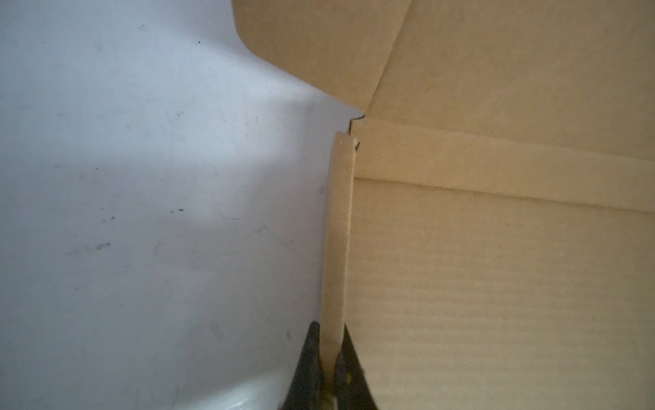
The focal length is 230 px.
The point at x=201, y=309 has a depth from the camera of 0.10 m.
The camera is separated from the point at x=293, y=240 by 0.13 m.
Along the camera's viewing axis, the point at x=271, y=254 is 0.12 m out.
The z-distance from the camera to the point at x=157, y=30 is 0.11 m.
